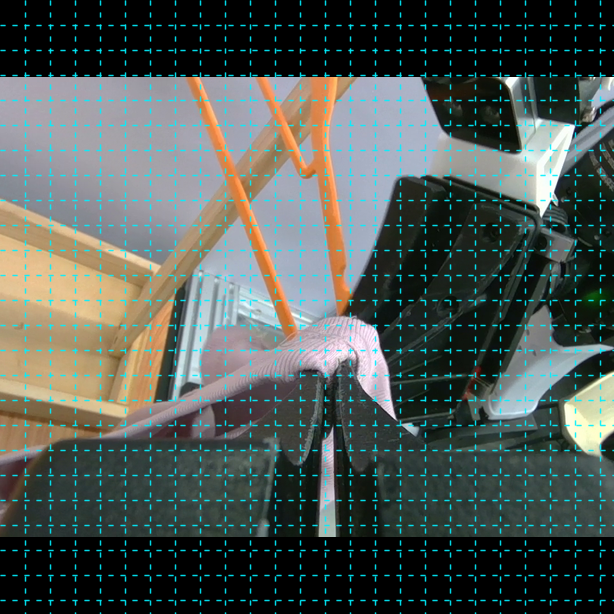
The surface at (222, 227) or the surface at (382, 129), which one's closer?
The surface at (222, 227)

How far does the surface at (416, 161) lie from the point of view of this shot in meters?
0.566 m

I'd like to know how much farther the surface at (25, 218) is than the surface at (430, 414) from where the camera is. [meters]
0.355 m

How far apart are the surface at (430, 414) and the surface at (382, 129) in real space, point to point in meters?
0.436 m

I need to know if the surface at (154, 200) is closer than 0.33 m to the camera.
No

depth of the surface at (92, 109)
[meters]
0.496 m

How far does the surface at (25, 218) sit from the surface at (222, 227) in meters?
0.330 m

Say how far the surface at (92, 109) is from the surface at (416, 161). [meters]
0.408 m

